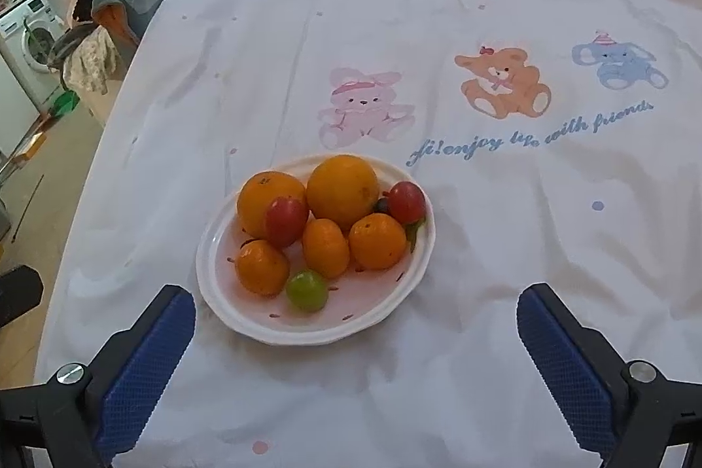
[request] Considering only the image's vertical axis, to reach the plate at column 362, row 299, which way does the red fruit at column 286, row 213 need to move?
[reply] down
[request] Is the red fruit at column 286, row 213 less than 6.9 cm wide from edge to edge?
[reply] yes
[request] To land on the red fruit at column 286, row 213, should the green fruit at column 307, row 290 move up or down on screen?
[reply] up
